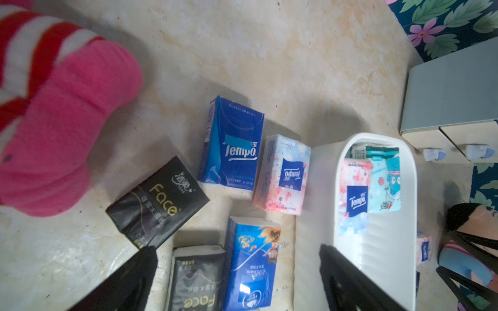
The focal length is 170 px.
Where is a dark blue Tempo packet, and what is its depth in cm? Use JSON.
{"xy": [231, 143], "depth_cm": 15.5}
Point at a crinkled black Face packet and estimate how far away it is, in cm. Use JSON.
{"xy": [157, 200], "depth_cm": 13.3}
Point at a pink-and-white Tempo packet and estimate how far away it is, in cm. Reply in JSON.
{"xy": [282, 175], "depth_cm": 17.8}
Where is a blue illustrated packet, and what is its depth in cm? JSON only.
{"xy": [252, 263], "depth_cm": 16.2}
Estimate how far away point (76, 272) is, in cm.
13.1
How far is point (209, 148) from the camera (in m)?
0.15
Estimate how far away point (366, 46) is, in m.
0.30
